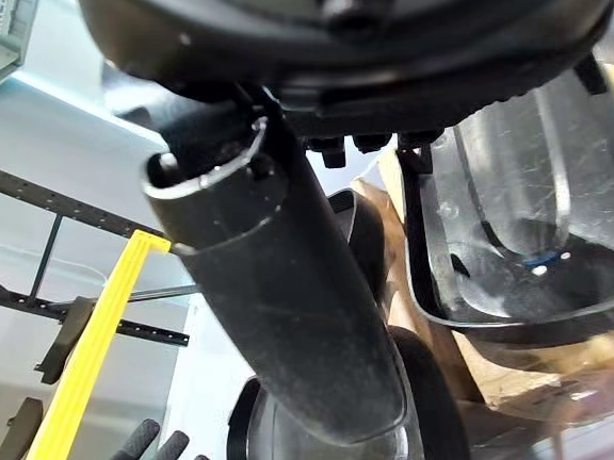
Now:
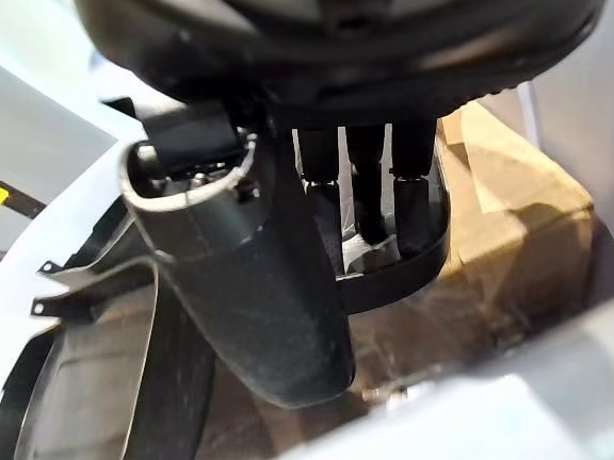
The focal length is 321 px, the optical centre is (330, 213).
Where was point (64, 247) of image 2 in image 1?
hidden
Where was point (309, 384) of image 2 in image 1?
on the gripper
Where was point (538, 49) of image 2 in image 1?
on the gripper
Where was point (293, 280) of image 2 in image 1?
on the gripper
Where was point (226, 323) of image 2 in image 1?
on the gripper
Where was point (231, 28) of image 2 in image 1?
on the gripper
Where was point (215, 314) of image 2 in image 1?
on the gripper
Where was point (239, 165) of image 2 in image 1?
moved
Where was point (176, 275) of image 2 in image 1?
on the gripper
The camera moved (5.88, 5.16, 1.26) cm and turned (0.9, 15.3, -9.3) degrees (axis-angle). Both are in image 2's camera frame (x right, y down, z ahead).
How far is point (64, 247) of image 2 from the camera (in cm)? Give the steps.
In image 1: hidden, so can't triangulate
Depth: about 38.9 cm
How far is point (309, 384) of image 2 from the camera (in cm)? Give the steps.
In image 1: it moves with the camera, so can't triangulate
Depth: about 8.4 cm
